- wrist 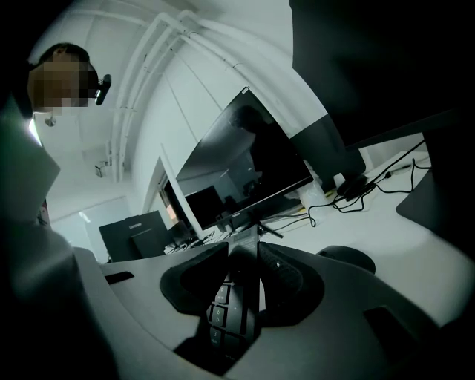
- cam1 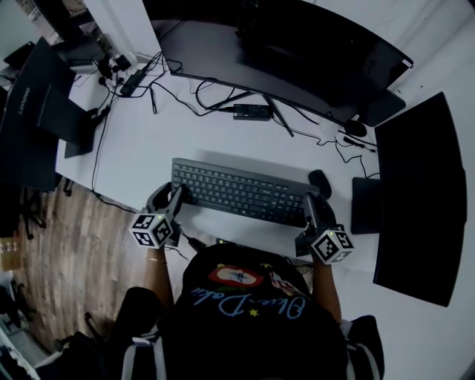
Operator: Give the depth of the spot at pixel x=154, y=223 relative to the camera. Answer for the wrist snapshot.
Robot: about 78.6 cm
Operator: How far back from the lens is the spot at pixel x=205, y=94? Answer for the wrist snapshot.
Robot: about 65.8 cm
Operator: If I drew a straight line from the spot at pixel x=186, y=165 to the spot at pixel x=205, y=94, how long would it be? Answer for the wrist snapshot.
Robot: about 58.3 cm
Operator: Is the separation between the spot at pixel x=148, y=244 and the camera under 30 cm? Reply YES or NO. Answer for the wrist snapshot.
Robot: NO
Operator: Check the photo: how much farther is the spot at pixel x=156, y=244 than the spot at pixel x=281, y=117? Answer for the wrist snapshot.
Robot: about 24.3 cm
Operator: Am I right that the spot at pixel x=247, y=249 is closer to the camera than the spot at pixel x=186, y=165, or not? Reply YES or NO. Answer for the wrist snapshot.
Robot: YES
